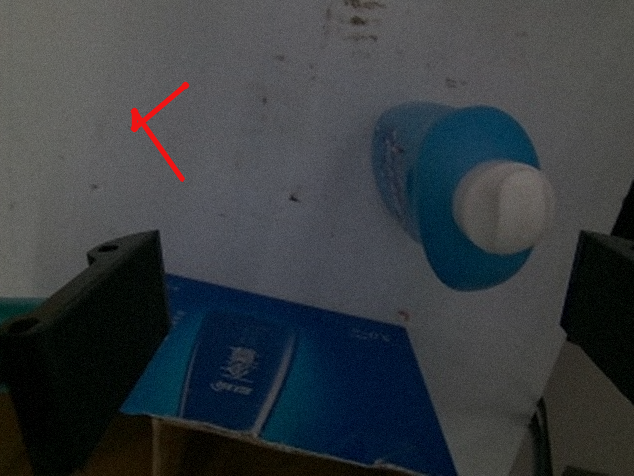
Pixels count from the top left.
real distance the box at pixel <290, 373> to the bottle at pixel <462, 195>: 0.161 m.
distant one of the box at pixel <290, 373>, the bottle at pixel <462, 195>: The box.
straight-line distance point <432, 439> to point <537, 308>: 0.186 m.
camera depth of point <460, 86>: 0.315 m.
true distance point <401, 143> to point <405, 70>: 0.126 m.
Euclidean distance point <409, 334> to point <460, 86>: 0.205 m.
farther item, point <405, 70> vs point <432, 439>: Point <405, 70>.
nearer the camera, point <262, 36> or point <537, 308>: Point <262, 36>.
